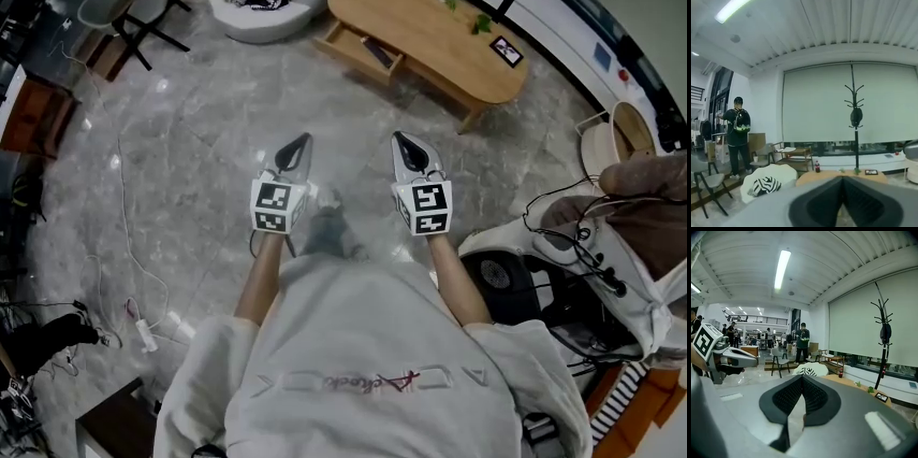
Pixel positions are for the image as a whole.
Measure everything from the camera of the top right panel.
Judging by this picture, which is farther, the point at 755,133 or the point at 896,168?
the point at 755,133

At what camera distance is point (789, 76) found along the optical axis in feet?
8.032

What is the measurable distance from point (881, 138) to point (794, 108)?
203.4 cm

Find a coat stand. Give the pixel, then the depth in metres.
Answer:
[856,122], 1.220 metres

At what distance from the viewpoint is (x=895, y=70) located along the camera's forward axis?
1.420 metres

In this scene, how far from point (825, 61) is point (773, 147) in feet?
6.896

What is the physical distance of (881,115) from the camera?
145.0 cm

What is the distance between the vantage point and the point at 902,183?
0.682 meters

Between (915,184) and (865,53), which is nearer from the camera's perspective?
(915,184)

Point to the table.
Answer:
(822, 177)

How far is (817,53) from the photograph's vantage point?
75.01 inches

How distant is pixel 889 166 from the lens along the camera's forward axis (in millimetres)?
1066

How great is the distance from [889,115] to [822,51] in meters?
1.979

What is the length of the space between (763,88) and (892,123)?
311.2cm

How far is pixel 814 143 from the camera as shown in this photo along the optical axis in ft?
7.324

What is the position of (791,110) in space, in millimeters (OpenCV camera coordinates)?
(-297, -67, 2284)

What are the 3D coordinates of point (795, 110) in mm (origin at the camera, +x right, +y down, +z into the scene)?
(-193, -80, 2239)

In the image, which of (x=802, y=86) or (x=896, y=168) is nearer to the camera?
(x=896, y=168)

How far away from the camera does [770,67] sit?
2.470m
